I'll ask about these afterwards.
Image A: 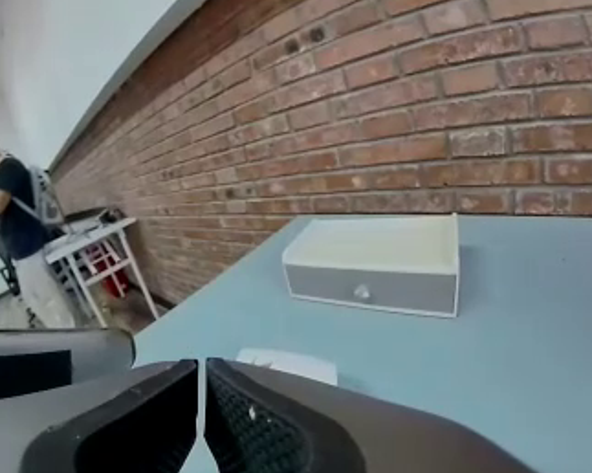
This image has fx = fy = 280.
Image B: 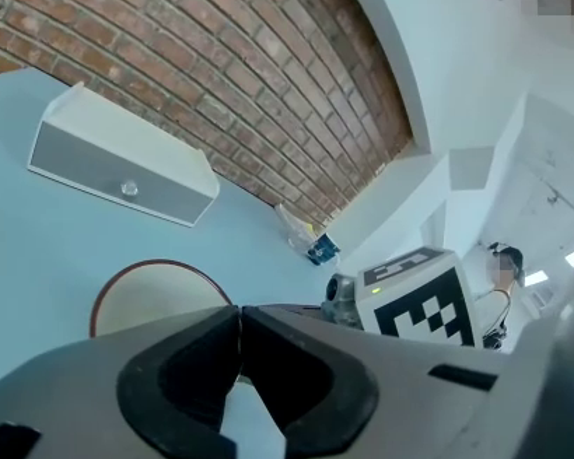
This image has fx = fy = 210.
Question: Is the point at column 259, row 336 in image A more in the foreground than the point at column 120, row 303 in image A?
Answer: Yes.

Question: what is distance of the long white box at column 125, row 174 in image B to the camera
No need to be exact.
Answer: 19 centimeters.

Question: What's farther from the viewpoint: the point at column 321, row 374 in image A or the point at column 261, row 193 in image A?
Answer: The point at column 261, row 193 in image A.

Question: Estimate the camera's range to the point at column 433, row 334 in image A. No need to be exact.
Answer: 33 centimeters.

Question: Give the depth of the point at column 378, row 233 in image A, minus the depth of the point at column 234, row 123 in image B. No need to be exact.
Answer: -8 centimeters.

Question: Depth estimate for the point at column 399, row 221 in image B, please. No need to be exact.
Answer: 99 centimeters.

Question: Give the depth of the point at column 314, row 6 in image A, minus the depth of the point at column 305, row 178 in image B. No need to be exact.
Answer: -27 centimeters.

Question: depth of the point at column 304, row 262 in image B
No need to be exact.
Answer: 63 centimeters.

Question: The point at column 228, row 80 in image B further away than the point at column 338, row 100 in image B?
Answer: No.

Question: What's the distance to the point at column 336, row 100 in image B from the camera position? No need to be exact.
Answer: 63 centimeters.

